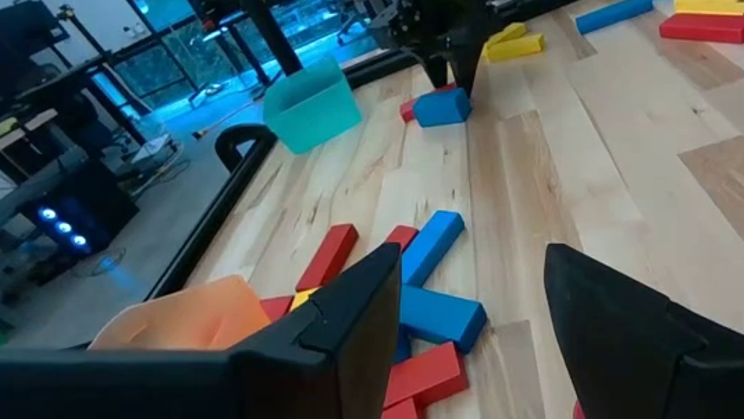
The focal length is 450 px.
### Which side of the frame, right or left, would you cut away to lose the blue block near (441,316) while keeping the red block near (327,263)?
right

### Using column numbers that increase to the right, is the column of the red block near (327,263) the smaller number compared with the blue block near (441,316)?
yes

